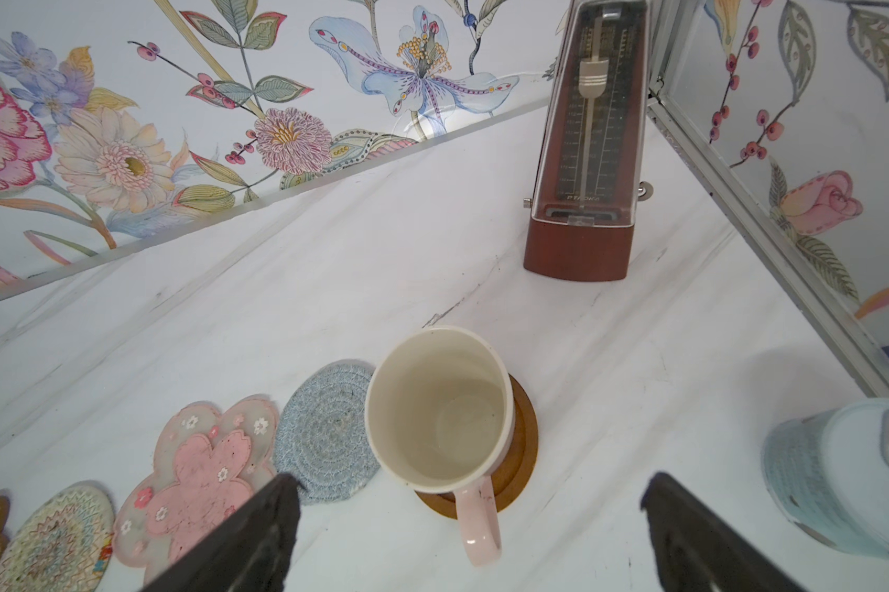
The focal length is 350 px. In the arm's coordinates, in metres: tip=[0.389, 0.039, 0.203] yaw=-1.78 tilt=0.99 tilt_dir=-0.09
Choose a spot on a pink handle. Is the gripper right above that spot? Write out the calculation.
Pink handle: pixel (476, 498)
Where the gripper would land: (510, 499)
Error right in the picture: about -0.012 m
Error up in the picture: about -0.001 m
Picture right, in the arm's axes = (cos(yaw), sin(yaw)) = (cos(-1.78), sin(-1.78)) = (-0.208, -0.978)
Picture up, in the arm's axes = (-sin(yaw), cos(yaw)) = (0.978, -0.208)
Move = error right * picture right + error up * picture up = -0.012 * (-0.208, -0.978) + (-0.001) * (0.978, -0.208) = (0.002, 0.012) m
Goal = tip + move = (0.389, 0.039) + (0.002, 0.012) = (0.391, 0.051) m
Length of the move = sqrt(0.002^2 + 0.012^2) = 0.012 m
Lined up (within 0.02 m)? 0.012 < 0.02, so yes
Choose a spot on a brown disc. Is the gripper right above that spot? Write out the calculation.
Brown disc: pixel (510, 476)
Where the gripper would land: (510, 499)
Error right in the picture: about 0.001 m
Error up in the picture: about 0.014 m
Picture right, in the arm's axes = (cos(yaw), sin(yaw)) = (cos(-1.78), sin(-1.78)) = (-0.208, -0.978)
Picture up, in the arm's axes = (-sin(yaw), cos(yaw)) = (0.978, -0.208)
Move = error right * picture right + error up * picture up = 0.001 * (-0.208, -0.978) + 0.014 * (0.978, -0.208) = (0.013, -0.004) m
Goal = tip + move = (0.389, 0.039) + (0.013, -0.004) = (0.402, 0.035) m
Length of the move = sqrt(0.013^2 + (-0.004)^2) = 0.014 m
Lined up (within 0.02 m)? 0.014 < 0.02, so yes
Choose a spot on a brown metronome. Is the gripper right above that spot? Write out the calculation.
Brown metronome: pixel (587, 190)
Where the gripper would land: (510, 499)
Error right in the picture: about 0.075 m
Error up in the picture: about 0.188 m
Picture right, in the arm's axes = (cos(yaw), sin(yaw)) = (cos(-1.78), sin(-1.78)) = (-0.208, -0.978)
Picture up, in the arm's axes = (-sin(yaw), cos(yaw)) = (0.978, -0.208)
Move = error right * picture right + error up * picture up = 0.075 * (-0.208, -0.978) + 0.188 * (0.978, -0.208) = (0.168, -0.112) m
Goal = tip + move = (0.389, 0.039) + (0.168, -0.112) = (0.557, -0.073) m
Length of the move = sqrt(0.168^2 + (-0.112)^2) = 0.202 m
Lined up (within 0.02 m)? 0.202 >= 0.02, so no
